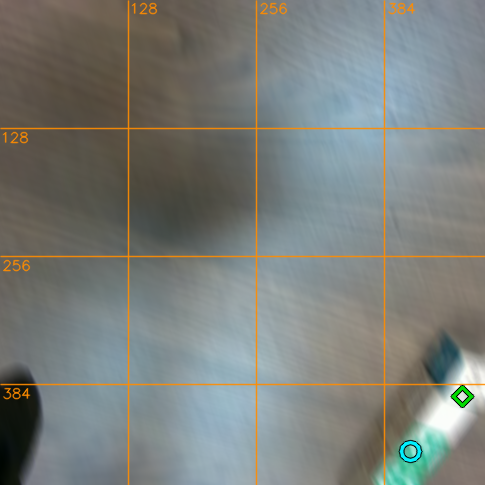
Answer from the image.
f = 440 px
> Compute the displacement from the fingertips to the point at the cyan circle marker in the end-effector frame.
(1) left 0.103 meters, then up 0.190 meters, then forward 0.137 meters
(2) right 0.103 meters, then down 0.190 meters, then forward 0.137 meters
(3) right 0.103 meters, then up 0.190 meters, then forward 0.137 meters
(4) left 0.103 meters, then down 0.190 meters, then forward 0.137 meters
(2)
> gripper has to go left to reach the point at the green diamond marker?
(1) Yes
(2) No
(2)
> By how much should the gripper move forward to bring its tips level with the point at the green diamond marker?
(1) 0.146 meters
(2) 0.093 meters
(1)
